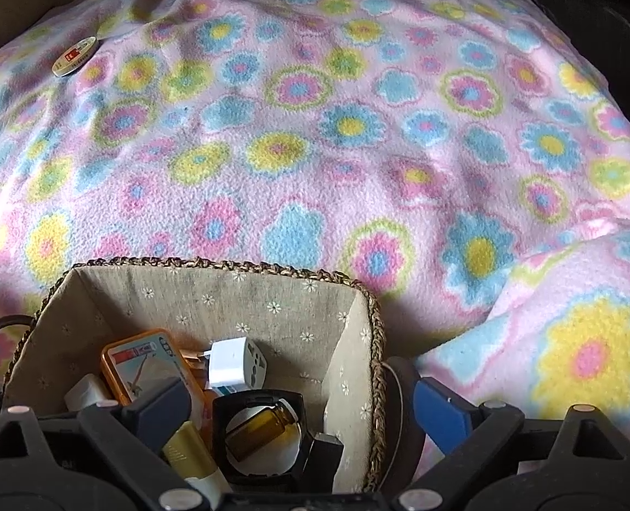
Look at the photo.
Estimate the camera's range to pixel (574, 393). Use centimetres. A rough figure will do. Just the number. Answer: 12
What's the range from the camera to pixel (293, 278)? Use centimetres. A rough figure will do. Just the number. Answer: 26
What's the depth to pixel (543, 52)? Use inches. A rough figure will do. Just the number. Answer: 16
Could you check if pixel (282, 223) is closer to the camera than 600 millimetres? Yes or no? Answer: yes
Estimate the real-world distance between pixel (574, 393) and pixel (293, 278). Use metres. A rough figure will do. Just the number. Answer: 0.18
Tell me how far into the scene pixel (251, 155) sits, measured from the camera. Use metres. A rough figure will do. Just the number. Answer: 0.32
